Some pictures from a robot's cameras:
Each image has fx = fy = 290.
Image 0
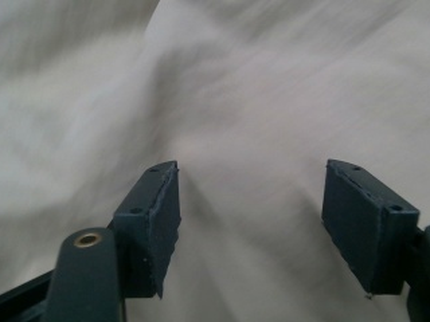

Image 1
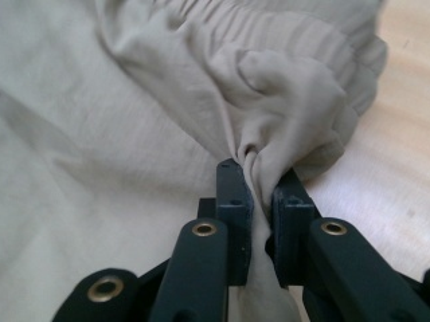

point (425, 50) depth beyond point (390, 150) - 2.4 centimeters
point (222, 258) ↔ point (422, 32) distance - 18.5 centimeters
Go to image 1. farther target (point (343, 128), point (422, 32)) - point (422, 32)
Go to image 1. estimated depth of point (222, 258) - 6.0 centimeters
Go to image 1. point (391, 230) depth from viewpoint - 11.9 centimeters
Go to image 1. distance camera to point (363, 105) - 14.2 centimeters
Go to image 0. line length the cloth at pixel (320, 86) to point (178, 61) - 7.7 centimeters
